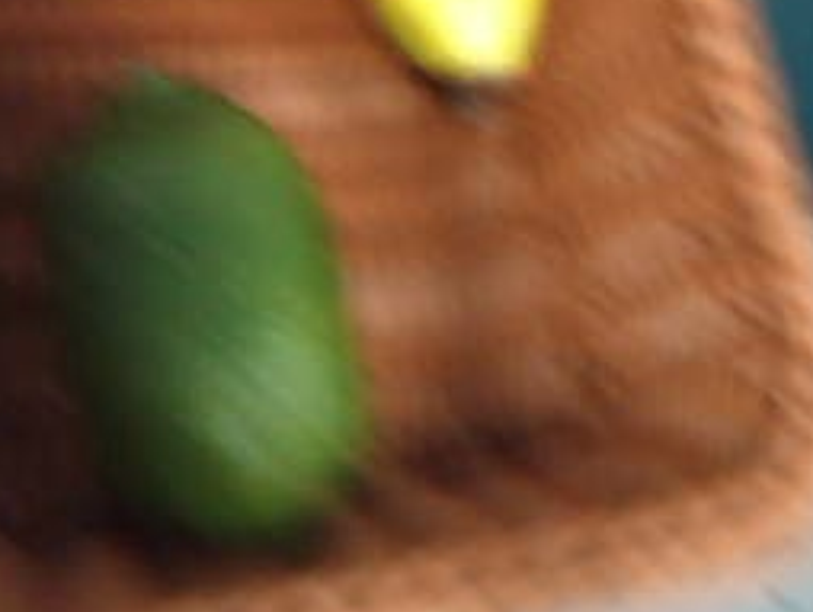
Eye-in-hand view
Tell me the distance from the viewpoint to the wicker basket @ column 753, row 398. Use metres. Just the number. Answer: 0.279
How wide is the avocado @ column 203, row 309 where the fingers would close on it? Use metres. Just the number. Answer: 0.048
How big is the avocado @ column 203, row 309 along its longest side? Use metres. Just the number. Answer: 0.086
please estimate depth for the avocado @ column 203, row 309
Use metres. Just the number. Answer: 0.238
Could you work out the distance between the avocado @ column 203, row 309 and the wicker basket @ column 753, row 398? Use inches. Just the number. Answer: 4.1
